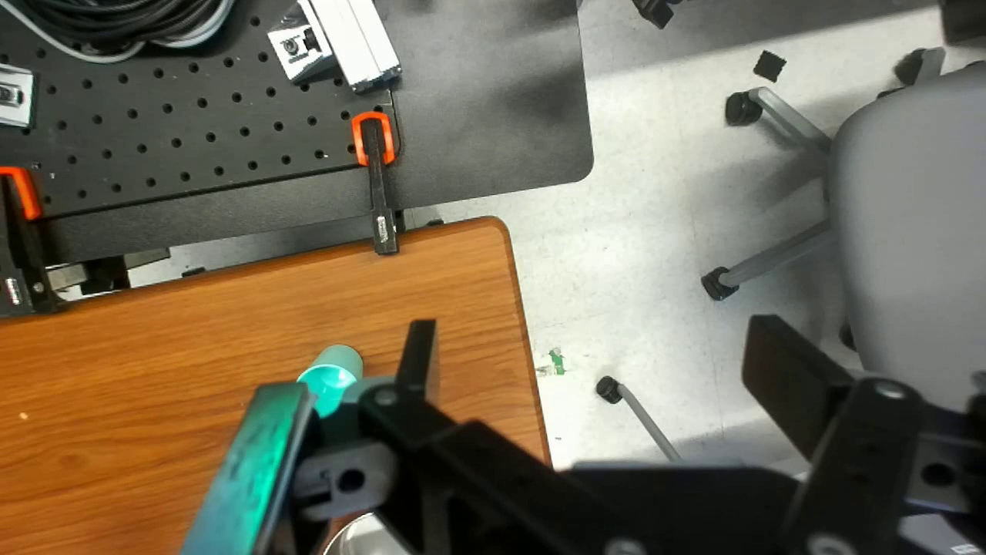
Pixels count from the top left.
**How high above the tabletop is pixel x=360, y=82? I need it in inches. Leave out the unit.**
0.9

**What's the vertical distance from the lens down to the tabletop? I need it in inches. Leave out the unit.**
18.2

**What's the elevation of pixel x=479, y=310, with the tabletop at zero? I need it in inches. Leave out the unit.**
0.0

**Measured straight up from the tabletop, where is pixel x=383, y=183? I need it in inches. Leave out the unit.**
0.8

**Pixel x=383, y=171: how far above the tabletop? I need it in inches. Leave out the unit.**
0.7

